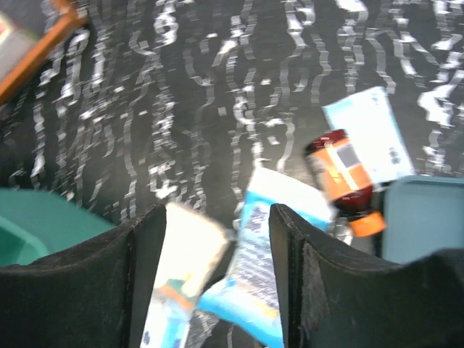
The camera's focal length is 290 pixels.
what length is the lid at (371,224)
(Unit: inches)
1.1 inches
what length is the brown bottle at (342,177)
(Unit: inches)
3.9 inches
How wide should I open the fingers to get around the brown bottle at (342,177) (inches)?
1.6 inches
Planning a pinch grasp on the lid at (371,224): how wide is it (inches)?
0.7 inches
The brown bottle at (342,177) is how far from the camera (inches)?
10.0 inches
